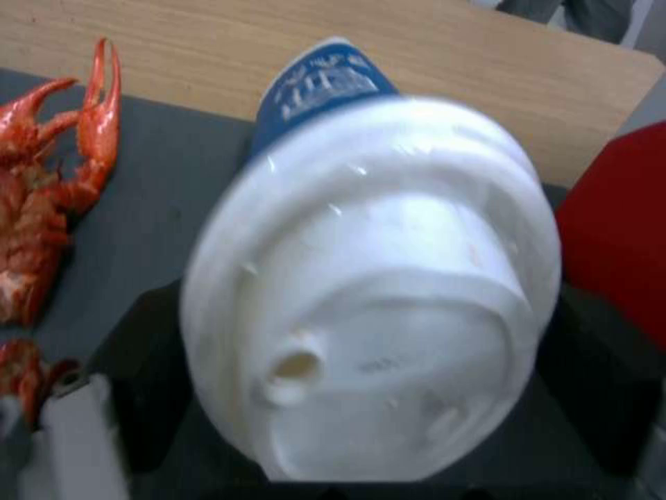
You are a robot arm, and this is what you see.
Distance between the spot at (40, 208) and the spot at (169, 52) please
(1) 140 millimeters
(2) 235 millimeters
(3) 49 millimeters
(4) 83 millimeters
(1)
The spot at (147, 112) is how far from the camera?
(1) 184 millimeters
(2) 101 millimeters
(1)
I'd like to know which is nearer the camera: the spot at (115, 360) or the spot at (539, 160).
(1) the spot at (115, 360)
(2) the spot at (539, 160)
(1)
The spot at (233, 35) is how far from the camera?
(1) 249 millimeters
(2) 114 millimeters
(1)
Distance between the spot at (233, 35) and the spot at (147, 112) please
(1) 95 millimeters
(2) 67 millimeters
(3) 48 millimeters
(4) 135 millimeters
(1)
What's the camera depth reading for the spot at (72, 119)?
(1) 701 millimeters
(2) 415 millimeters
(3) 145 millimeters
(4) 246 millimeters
(3)
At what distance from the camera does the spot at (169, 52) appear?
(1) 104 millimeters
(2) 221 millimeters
(2)
